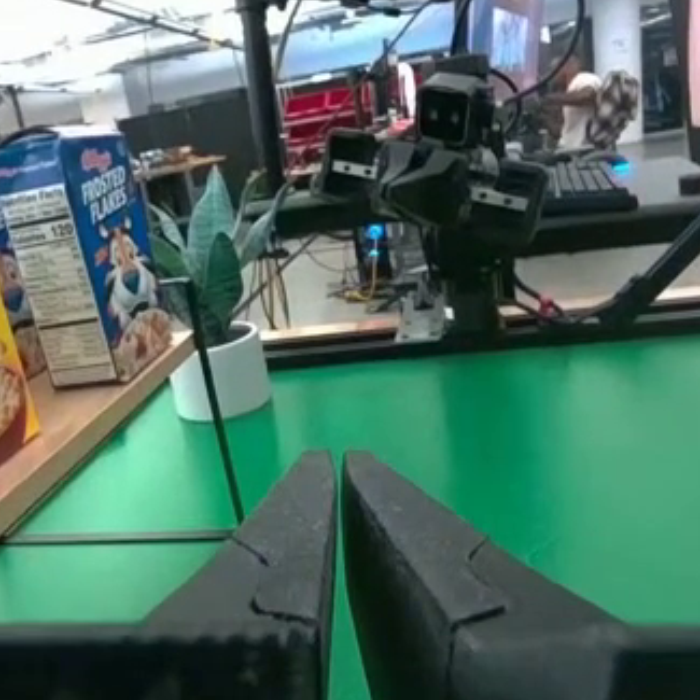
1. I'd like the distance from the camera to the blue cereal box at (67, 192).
31.9 cm
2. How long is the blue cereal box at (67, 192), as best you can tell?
12.3 cm
